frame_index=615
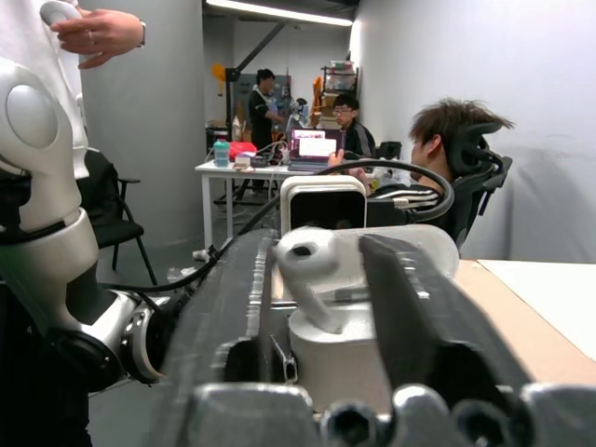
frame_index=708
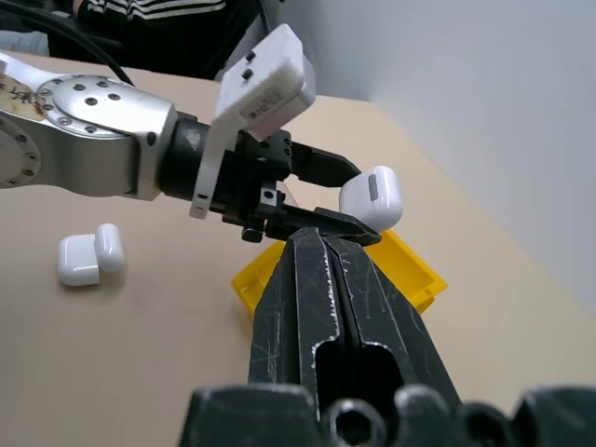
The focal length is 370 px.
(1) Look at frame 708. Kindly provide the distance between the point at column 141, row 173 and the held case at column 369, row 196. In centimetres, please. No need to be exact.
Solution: 14 centimetres.
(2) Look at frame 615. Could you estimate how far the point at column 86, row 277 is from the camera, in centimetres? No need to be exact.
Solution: 28 centimetres.
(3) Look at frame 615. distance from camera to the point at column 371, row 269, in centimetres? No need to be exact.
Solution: 9 centimetres.
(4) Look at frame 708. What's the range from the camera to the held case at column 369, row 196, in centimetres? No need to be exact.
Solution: 23 centimetres.
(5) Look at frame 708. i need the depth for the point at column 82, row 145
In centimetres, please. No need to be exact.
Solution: 18 centimetres.
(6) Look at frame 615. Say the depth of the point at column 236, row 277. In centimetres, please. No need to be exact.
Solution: 7 centimetres.
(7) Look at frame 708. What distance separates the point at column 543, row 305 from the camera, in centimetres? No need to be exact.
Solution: 51 centimetres.
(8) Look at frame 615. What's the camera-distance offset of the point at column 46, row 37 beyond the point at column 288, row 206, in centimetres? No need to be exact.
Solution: 47 centimetres.
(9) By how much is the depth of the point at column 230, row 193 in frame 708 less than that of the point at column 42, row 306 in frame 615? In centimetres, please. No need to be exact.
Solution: 5 centimetres.
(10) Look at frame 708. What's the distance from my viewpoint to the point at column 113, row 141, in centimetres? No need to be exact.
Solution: 19 centimetres.
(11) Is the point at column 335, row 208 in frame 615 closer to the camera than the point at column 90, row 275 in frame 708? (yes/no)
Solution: Yes.
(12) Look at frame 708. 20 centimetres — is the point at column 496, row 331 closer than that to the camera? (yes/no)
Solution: No.
